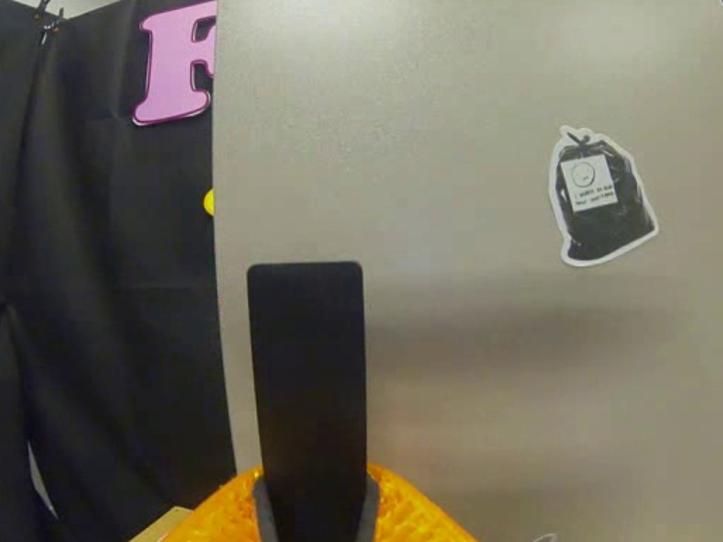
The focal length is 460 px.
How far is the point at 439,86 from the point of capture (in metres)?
0.172

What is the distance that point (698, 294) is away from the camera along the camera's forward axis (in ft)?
0.534

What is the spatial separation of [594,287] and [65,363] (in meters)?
0.957

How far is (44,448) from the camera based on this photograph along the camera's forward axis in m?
0.775

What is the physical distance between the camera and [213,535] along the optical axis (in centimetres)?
9.2

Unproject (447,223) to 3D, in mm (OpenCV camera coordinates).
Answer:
(34, -21, 174)

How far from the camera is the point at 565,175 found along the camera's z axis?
168 mm

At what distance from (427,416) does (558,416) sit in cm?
5.8

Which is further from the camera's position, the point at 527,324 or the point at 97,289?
the point at 97,289

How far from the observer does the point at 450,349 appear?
0.575ft

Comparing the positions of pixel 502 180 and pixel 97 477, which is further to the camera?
pixel 97 477

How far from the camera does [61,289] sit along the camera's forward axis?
77.5 centimetres

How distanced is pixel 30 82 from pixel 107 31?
0.778ft

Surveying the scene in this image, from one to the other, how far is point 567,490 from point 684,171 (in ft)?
0.564

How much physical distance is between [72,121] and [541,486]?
3.519 ft

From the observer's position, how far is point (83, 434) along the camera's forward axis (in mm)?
785

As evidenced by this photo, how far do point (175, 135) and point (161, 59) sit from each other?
21.6 centimetres

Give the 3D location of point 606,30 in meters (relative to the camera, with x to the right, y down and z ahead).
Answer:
(0.118, -0.127, 0.162)

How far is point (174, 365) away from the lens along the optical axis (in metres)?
0.786

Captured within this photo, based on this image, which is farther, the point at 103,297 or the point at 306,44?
the point at 103,297

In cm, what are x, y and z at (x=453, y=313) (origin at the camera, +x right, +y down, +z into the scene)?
(3.6, 1.9, 17.5)
